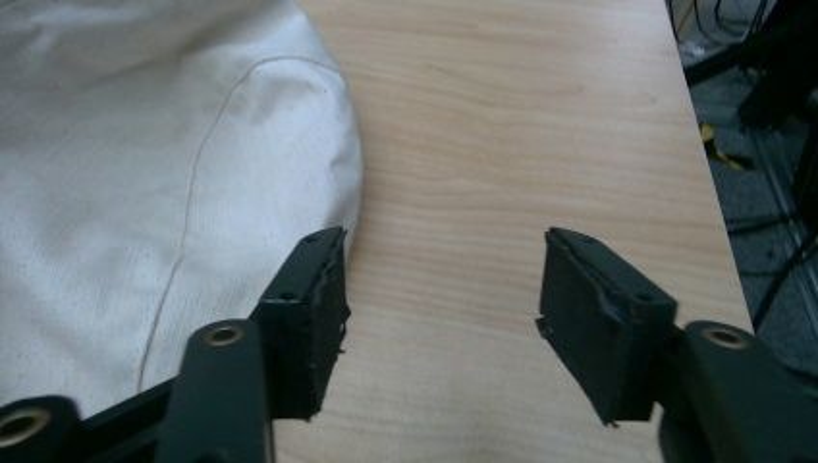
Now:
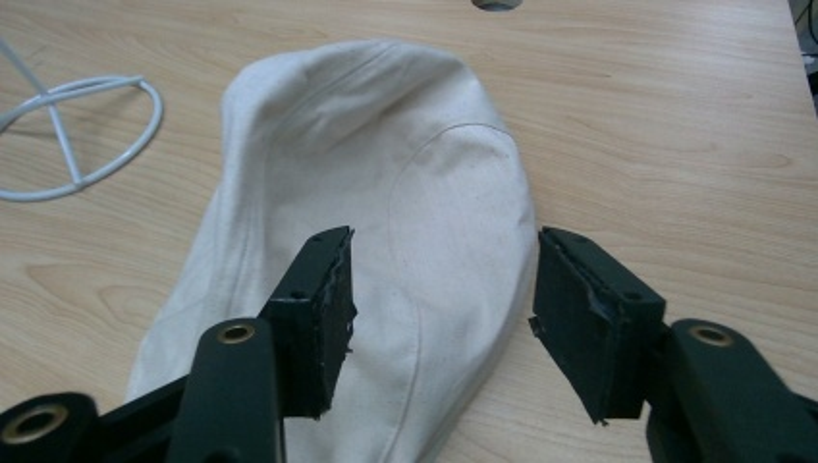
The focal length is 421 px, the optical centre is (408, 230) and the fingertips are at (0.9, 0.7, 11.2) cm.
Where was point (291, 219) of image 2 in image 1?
[8, 170]
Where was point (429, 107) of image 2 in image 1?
[238, 43]
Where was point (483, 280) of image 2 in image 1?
[286, 235]
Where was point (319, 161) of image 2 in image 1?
[67, 99]
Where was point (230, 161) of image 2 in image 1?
out of view
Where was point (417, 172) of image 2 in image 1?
[233, 124]
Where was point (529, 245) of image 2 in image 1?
[345, 190]
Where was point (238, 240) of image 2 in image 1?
out of view
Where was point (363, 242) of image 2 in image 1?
[151, 204]
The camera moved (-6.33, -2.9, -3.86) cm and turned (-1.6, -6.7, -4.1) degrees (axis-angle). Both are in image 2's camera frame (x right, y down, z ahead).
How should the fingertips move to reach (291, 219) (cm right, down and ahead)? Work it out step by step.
Match in image 1: (8, 170)
Lens distortion: small
Corrected for the turn = (8, 170) rotated by (1.6, 6.7, 4.1) degrees = (96, 140)
Parallax in x = 96 - 291 = -195 px
Pixels from centre = 96 - 408 = -312 px
Depth = (focal length · move right - pixels from centre · move ahead) / parallax = (421 · (-6.33) - (-312) · (-3.86)) / (-195) = (-2664.93 - 1204.32) / (-195) = -3869.25 / (-195) = 19.8 cm
Right of the camera = (x - centre x) · depth / focal length = (291 - 408) · 19.8 / 421 = -5.5 cm
Down from the camera = (y - centre y) · depth / focal length = (219 - 230) · 19.8 / 421 = -0.5 cm
From the fingertips = (right, down, depth) - fingertips = (-5.5, -0.5, 19.8) - (0.9, 0.7, 11.2) = (-6.4, -1.2, 8.6) cm
Would the fingertips close on that exact spot? no
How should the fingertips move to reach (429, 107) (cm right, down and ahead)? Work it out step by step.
Match in image 1: (238, 43)
Lens distortion: small
Corrected for the turn = (238, 43) rotated by (1.6, 6.7, 4.1) degrees = (305, 26)
Parallax in x = 305 - 429 = -124 px
Pixels from centre = 305 - 408 = -103 px
Depth = (focal length · move right - pixels from centre · move ahead) / parallax = (421 · (-6.33) - (-103) · (-3.86)) / (-124) = (-2664.93 - 397.58) / (-124) = -3062.51 / (-124) = 24.7 cm
Right of the camera = (x - centre x) · depth / focal length = (429 - 408) · 24.7 / 421 = 1.2 cm
Down from the camera = (y - centre y) · depth / focal length = (107 - 230) · 24.7 / 421 = -7.2 cm
From the fingertips = (right, down, depth) - fingertips = (1.2, -7.2, 24.7) - (0.9, 0.7, 11.2) = (0.3, -7.9, 13.5) cm
Would the fingertips close on that exact spot? no
